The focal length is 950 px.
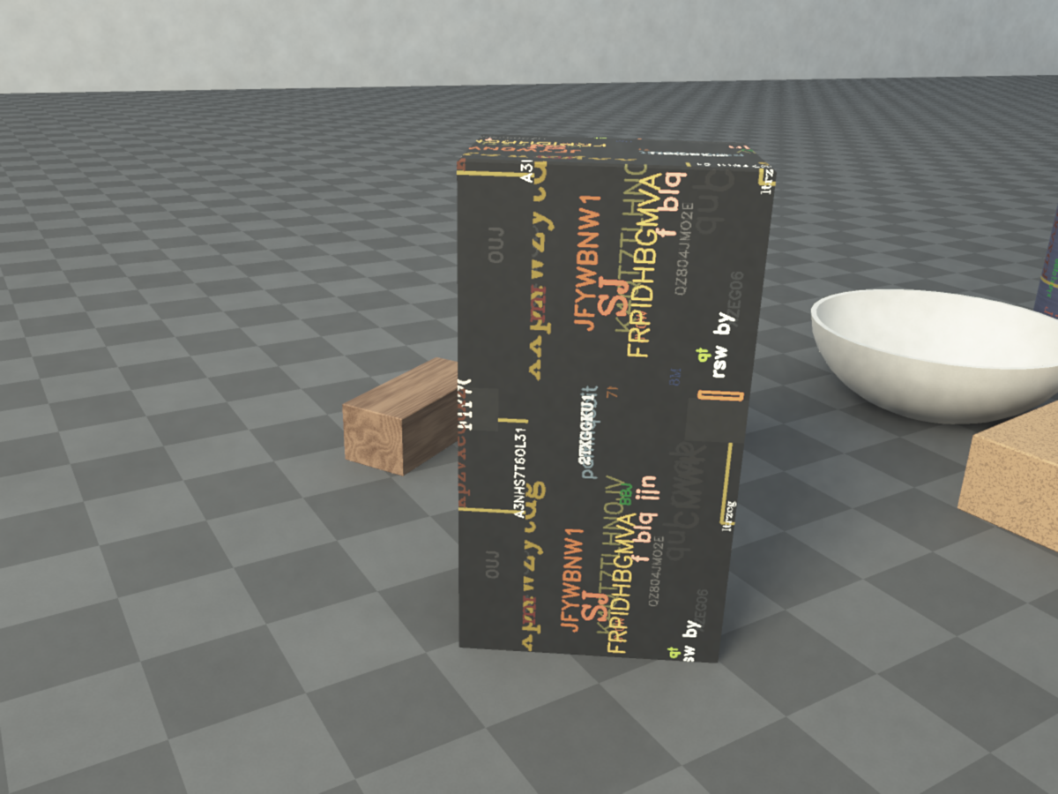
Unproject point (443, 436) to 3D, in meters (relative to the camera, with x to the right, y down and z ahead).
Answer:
(-0.044, 0.020, 0.491)

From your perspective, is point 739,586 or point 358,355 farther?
point 358,355

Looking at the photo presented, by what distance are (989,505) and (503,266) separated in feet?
0.911

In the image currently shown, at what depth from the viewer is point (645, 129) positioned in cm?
190.3

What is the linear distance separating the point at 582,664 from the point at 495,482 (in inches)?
2.96

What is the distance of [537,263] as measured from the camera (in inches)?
11.30

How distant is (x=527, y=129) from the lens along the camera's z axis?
185.4 centimetres

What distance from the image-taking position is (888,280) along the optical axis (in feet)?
2.764

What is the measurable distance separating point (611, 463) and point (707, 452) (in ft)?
0.102

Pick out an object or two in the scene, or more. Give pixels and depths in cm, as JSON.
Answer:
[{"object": "box", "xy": [604, 388], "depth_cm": 30.1}]

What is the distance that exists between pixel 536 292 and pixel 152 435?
298 mm

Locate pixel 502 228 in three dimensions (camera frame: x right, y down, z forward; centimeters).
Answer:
(-0.8, -5.0, 28.4)

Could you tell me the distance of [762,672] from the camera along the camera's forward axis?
1.094 ft

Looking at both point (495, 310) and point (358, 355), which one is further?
point (358, 355)

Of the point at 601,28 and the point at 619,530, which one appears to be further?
the point at 601,28

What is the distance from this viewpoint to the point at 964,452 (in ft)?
1.670

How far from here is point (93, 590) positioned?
370 mm

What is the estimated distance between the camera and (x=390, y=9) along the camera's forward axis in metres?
2.697
